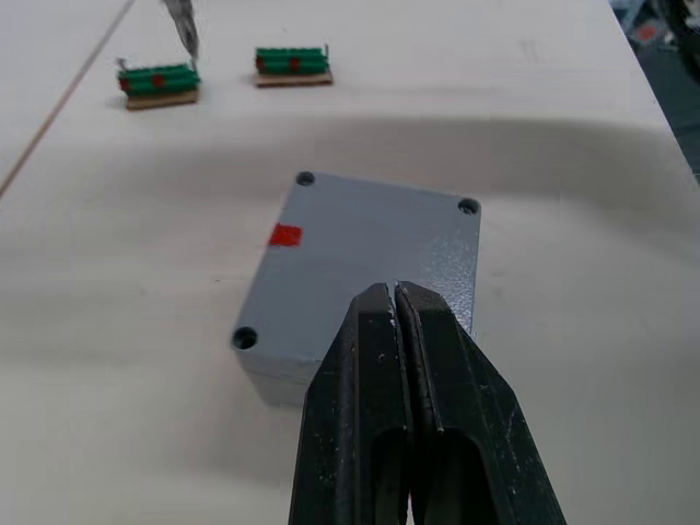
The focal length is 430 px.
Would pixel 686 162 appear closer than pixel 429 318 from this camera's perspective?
No

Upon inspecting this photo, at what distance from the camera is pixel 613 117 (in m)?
0.277

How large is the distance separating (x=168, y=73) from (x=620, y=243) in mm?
274

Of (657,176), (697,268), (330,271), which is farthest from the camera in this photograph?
(657,176)

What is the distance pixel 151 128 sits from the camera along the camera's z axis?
25.9 centimetres

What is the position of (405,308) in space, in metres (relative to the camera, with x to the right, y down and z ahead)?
(0.010, 0.009, 0.079)

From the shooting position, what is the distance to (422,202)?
157 mm

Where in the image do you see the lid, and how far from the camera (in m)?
[366, 257], 0.144 m

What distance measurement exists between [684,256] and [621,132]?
0.312ft

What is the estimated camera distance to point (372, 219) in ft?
0.501

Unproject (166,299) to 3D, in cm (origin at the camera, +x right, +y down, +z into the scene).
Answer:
(-8.3, 1.7, 19.5)

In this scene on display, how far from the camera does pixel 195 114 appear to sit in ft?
0.874

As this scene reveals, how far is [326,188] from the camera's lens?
6.31 inches

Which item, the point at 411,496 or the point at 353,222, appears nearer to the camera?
the point at 411,496

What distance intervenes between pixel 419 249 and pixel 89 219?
17.7 cm

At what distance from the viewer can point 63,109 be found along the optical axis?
26.8 cm

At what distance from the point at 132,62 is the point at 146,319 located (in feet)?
0.671

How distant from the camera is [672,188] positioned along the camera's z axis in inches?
9.55
